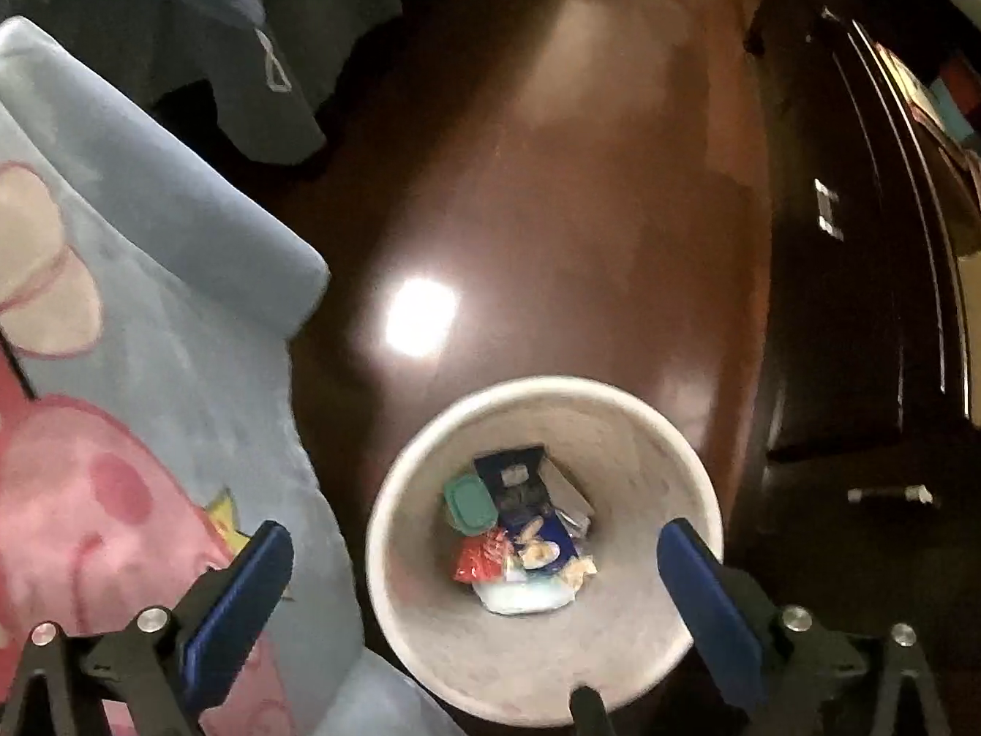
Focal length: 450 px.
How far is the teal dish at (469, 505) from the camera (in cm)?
43.0
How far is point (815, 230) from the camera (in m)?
0.416
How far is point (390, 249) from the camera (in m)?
0.545
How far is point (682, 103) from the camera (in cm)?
62.0
